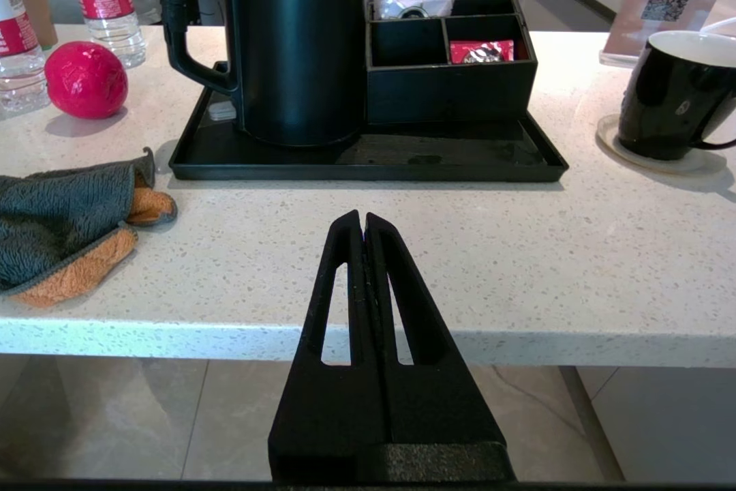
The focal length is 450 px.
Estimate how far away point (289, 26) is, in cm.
36.8
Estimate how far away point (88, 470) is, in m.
1.055
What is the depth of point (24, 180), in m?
0.322
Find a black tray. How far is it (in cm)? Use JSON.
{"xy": [495, 151], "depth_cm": 44.2}
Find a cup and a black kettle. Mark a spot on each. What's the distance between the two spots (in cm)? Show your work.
Cup: pixel (697, 69), depth ~ 37.0 cm
Black kettle: pixel (294, 79), depth ~ 39.7 cm
Offset across the image ~ 34.1 cm
Depth offset = 39.7 - 37.0 = 2.7 cm
Straight-line distance = sqrt(offset across the image**2 + depth offset**2) = sqrt(34.1**2 + 2.7**2) = 34.2 cm
